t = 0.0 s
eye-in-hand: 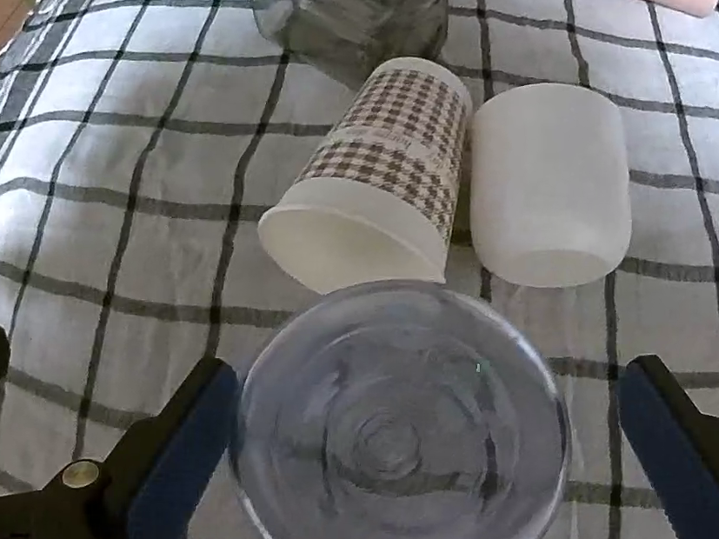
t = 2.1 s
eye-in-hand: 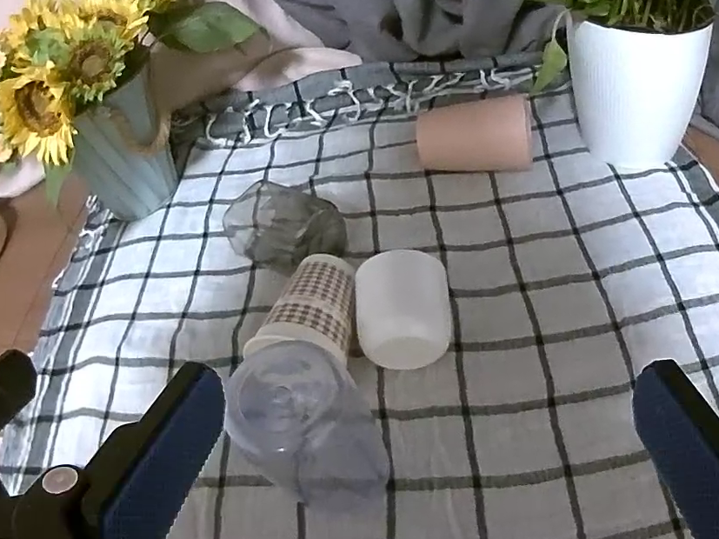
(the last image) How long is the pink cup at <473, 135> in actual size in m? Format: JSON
{"answer_m": 0.108}
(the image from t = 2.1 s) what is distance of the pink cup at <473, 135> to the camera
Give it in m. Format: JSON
{"answer_m": 0.490}
